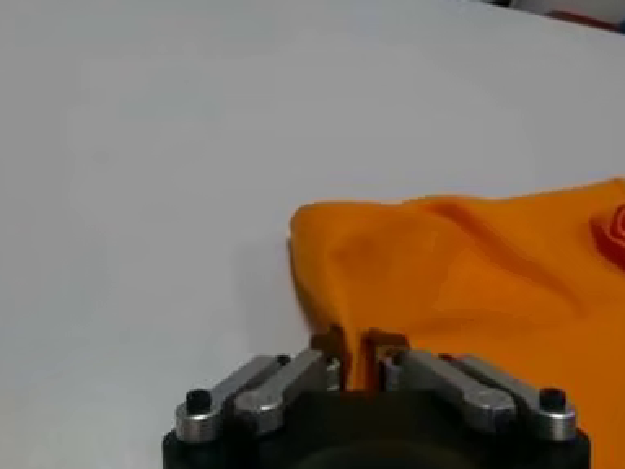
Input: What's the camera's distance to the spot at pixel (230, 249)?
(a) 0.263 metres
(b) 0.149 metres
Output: (a)
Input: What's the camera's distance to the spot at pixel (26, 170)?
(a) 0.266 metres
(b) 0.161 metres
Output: (a)
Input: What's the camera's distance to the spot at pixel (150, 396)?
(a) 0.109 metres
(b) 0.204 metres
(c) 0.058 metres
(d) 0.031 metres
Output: (b)
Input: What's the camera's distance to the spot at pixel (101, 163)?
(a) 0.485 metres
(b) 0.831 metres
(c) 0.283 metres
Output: (c)
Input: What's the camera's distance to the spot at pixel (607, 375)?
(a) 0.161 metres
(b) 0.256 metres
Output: (b)
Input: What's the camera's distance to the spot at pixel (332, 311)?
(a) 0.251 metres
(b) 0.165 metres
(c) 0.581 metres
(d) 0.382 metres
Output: (a)
